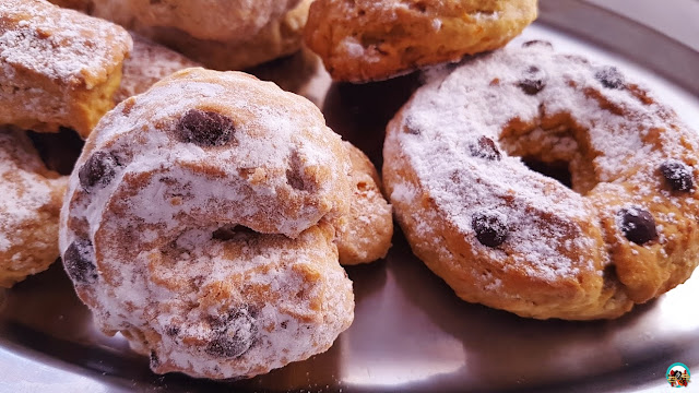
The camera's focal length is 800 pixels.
the chocolate chip located at (205, 128) camera depth: 13 cm
width (the golden brown cookie located at (211, 225)): 5 cm
